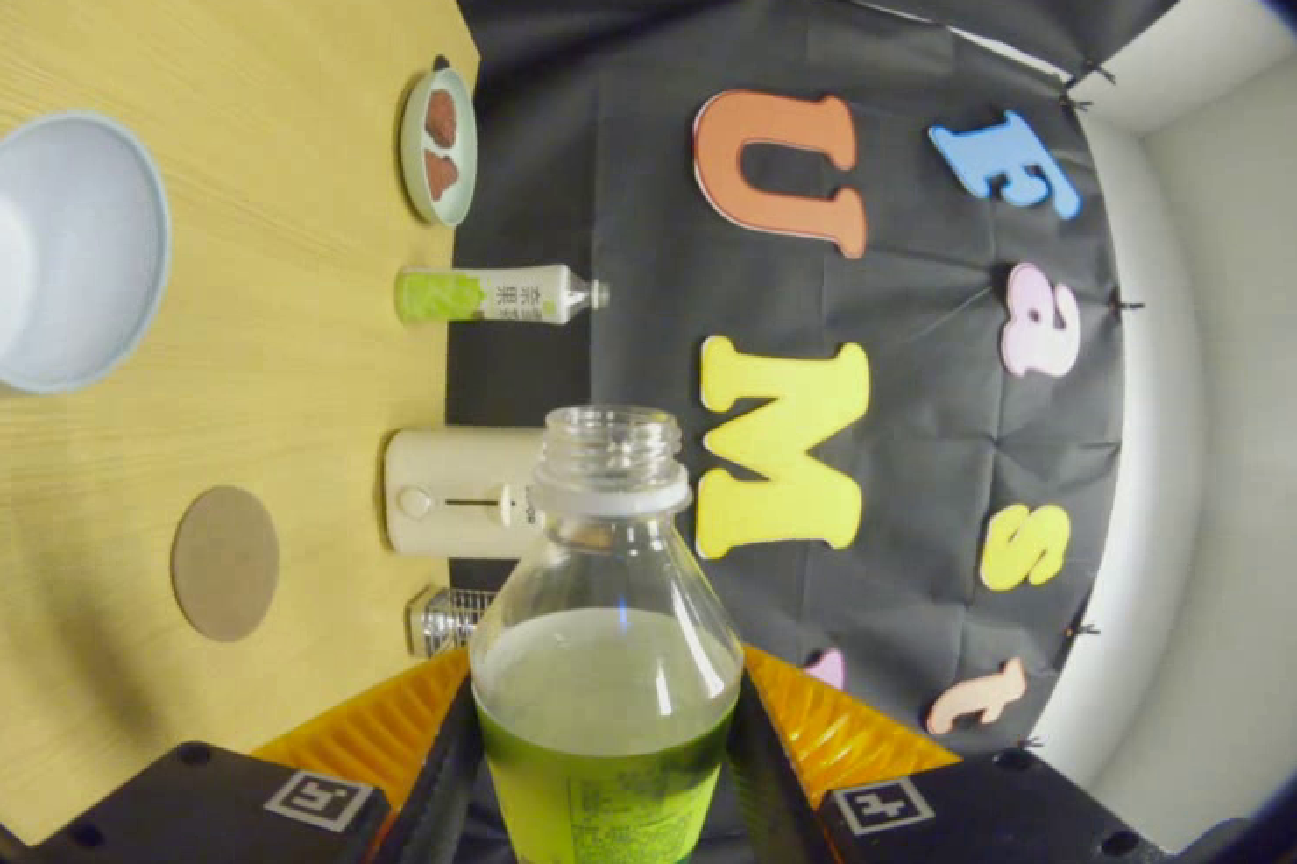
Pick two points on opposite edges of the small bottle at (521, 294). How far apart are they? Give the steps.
Real size ≈ 20.7 cm
Opposite edges: (396, 294), (607, 294)
Apparent size = 607 - 396 = 211 px
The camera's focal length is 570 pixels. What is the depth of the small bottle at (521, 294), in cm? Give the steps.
Depth = focal length × real size / apparent size = 570 × 20.7 / 211 = 55.9 cm
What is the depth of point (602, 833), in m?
0.100
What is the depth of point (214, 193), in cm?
25.0
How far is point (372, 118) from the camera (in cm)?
41.5
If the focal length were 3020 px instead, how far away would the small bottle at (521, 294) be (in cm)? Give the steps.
Depth = focal length × real size / apparent size = 3020 × 20.7 / 211 = 296.3 cm
